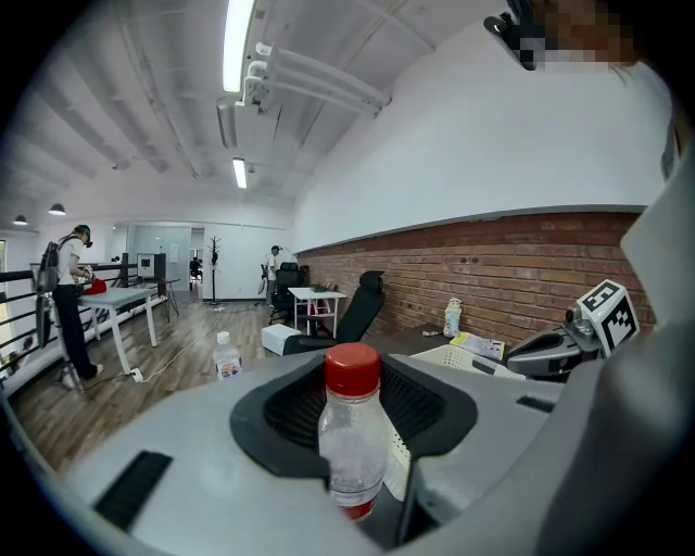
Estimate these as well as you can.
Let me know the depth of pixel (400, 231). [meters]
In this image, the depth of pixel (400, 231) is roughly 1.26 meters.
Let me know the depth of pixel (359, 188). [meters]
In this image, the depth of pixel (359, 188) is roughly 1.62 meters.
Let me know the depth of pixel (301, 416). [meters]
In this image, the depth of pixel (301, 416) is roughly 0.06 meters.
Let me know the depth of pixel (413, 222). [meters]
In this image, the depth of pixel (413, 222) is roughly 1.05 meters.
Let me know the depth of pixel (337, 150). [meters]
In this image, the depth of pixel (337, 150) is roughly 2.15 meters.
